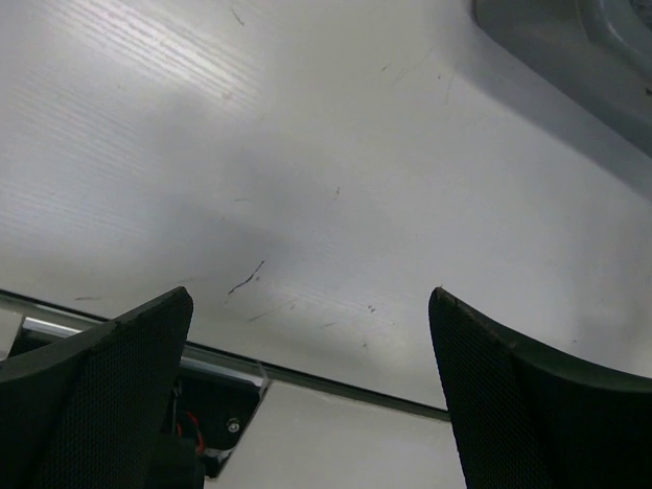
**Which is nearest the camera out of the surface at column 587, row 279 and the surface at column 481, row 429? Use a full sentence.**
Of the surface at column 587, row 279 and the surface at column 481, row 429, the lower depth value goes to the surface at column 481, row 429.

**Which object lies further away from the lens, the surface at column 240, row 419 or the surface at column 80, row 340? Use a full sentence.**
Between the surface at column 240, row 419 and the surface at column 80, row 340, the more distant from the lens is the surface at column 240, row 419.

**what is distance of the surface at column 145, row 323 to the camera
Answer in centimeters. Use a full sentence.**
The surface at column 145, row 323 lies at roughly 11.0 cm from the camera.

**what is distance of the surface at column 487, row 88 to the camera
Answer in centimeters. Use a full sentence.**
From where the picture was taken, the surface at column 487, row 88 is about 35.2 cm away.

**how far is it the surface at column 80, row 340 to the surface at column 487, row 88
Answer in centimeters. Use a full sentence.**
Taking depth into account, the surface at column 80, row 340 and the surface at column 487, row 88 are 35.9 cm apart.

